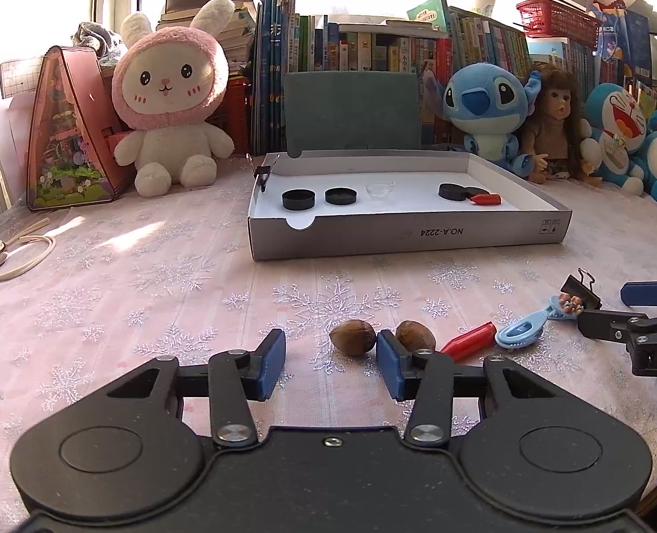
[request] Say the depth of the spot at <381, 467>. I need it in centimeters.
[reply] ~5.2 cm.
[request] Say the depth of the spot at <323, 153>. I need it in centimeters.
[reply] ~42.4 cm.
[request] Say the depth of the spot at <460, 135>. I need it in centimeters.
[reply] ~54.0 cm.
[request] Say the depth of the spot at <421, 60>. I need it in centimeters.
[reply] ~50.6 cm.
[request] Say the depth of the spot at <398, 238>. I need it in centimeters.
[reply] ~24.5 cm.
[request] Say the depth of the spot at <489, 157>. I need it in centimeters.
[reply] ~47.2 cm.
